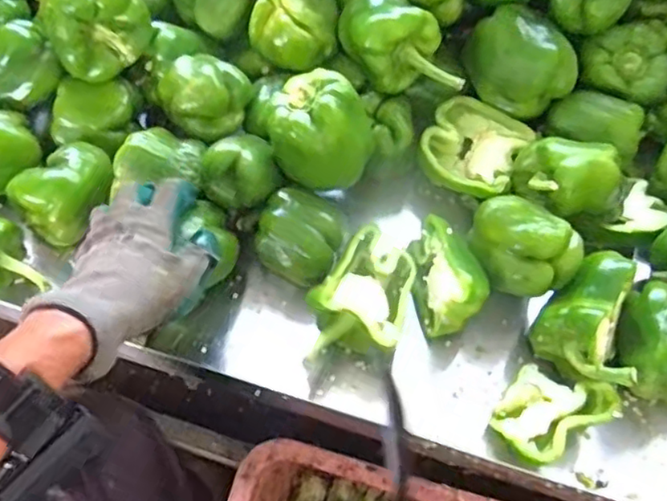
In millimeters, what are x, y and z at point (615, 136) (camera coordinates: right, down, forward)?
(250, -102, 569)

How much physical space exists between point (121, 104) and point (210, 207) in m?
0.15

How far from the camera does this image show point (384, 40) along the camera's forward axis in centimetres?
54.1

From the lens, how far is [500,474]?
494 millimetres

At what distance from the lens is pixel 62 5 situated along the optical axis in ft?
1.72

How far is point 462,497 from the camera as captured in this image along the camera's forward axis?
51.9 centimetres

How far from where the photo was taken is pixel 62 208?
525mm

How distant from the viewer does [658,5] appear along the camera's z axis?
61.0 centimetres

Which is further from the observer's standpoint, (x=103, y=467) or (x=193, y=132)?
(x=193, y=132)

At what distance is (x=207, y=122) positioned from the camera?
1.860 feet

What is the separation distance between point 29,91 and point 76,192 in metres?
0.12

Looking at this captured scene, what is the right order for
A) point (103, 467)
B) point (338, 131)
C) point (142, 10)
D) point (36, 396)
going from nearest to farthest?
point (36, 396), point (103, 467), point (338, 131), point (142, 10)

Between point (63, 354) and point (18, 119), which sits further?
point (18, 119)

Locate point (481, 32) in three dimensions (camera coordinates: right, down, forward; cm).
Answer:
(13.1, -19.2, 56.3)

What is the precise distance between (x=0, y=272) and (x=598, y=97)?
0.55 meters

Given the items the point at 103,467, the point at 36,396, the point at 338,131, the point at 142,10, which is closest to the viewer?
the point at 36,396

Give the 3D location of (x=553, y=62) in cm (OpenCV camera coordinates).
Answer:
(18.6, -15.9, 54.1)

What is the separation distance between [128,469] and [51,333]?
116mm

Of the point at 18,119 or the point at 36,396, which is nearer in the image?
the point at 36,396

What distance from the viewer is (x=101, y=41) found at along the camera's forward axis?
1.815 feet

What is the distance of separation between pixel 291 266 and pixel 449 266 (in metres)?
0.13

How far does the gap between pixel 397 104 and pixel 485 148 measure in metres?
0.09

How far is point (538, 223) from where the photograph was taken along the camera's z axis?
1.604ft
